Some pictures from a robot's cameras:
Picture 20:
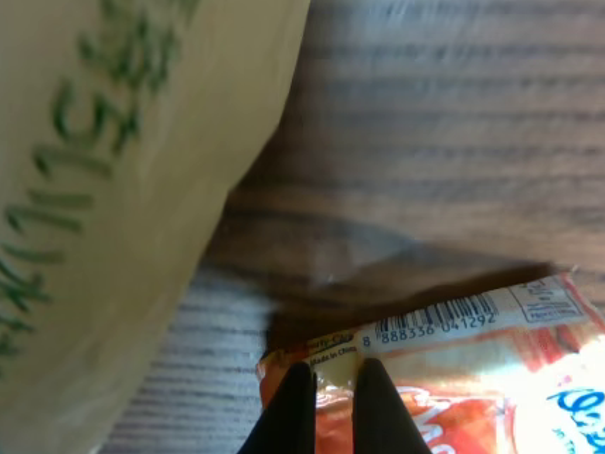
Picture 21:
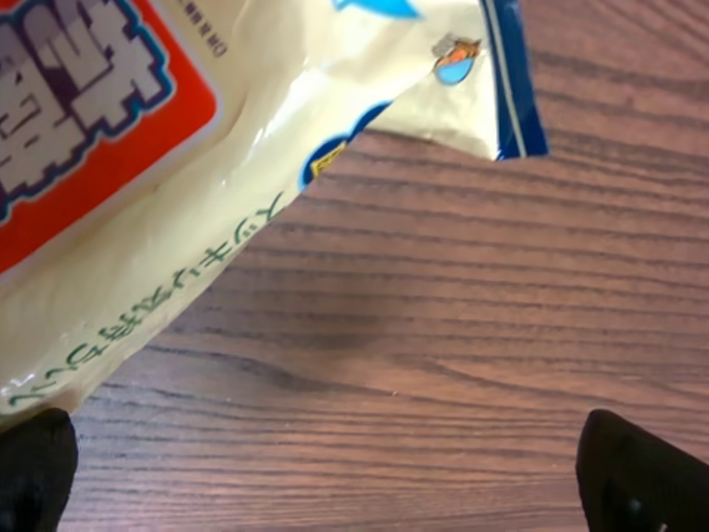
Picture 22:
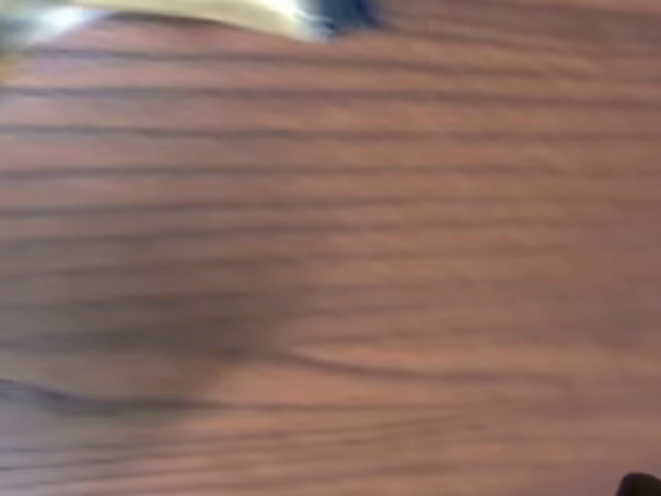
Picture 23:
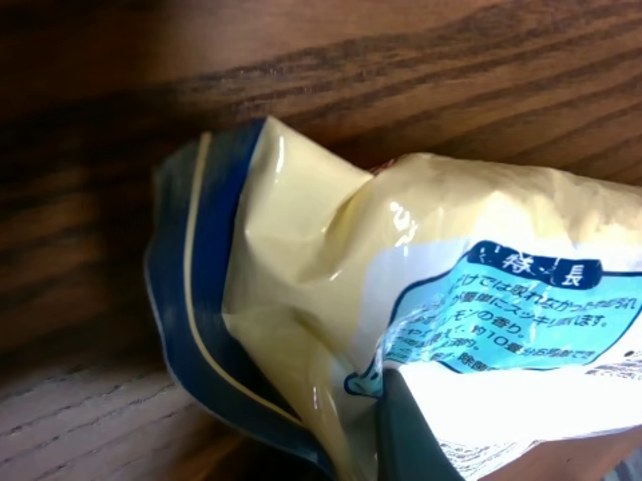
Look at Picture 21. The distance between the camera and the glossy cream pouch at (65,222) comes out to seven centimetres.
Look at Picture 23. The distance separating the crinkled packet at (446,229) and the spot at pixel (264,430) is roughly five centimetres.
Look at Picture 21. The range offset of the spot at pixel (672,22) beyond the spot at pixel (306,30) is nine centimetres.
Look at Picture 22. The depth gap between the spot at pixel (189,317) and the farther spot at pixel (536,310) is seven centimetres.
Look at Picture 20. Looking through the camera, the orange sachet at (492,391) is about nine centimetres away.
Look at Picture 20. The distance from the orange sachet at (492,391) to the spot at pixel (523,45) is seven centimetres.
